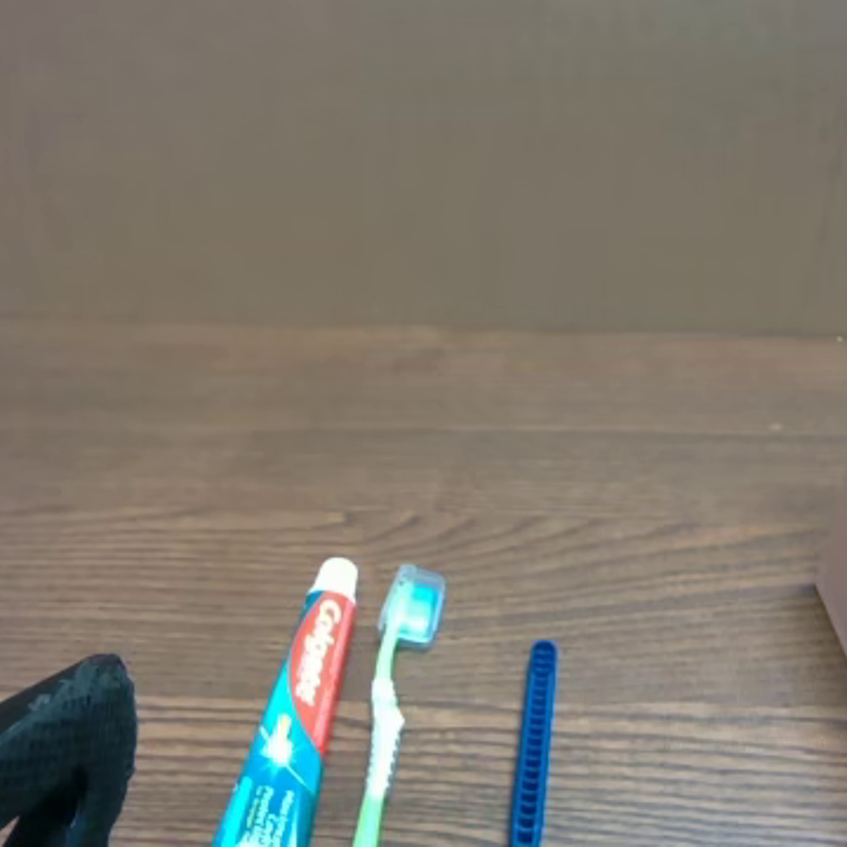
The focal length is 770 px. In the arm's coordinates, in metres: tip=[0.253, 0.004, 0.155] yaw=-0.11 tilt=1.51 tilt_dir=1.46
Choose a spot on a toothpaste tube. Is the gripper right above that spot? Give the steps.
Toothpaste tube: pixel (269, 812)
Spot straight below the gripper: below the picture
Gap right in the picture ~ -0.072 m
Gap up in the picture ~ 0.083 m
Picture right, in the arm's axes = (cos(yaw), sin(yaw)) = (cos(-0.11), sin(-0.11)) = (0.994, -0.110)
Picture up, in the arm's axes = (-sin(yaw), cos(yaw)) = (0.110, 0.994)
Move = gap right * picture right + gap up * picture up = -0.072 * (0.994, -0.110) + 0.083 * (0.110, 0.994) = (-0.062, 0.090) m
New position = tip + move = (0.253, 0.004) + (-0.062, 0.090) = (0.191, 0.094) m
Length of the move = sqrt((-0.062)**2 + 0.090**2) = 0.109 m
Lined up (within 0.02 m)? 0.109 >= 0.02, so no
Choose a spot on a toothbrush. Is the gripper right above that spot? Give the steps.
Toothbrush: pixel (415, 596)
Spot straight below the gripper: below the picture
Gap right in the picture ~ -0.038 m
Gap up in the picture ~ 0.186 m
Picture right, in the arm's axes = (cos(yaw), sin(yaw)) = (cos(-0.11), sin(-0.11)) = (0.994, -0.110)
Picture up, in the arm's axes = (-sin(yaw), cos(yaw)) = (0.110, 0.994)
Move = gap right * picture right + gap up * picture up = -0.038 * (0.994, -0.110) + 0.186 * (0.110, 0.994) = (-0.017, 0.189) m
New position = tip + move = (0.253, 0.004) + (-0.017, 0.189) = (0.236, 0.193) m
Length of the move = sqrt((-0.017)**2 + 0.189**2) = 0.190 m
Lined up (within 0.02 m)? 0.190 >= 0.02, so no
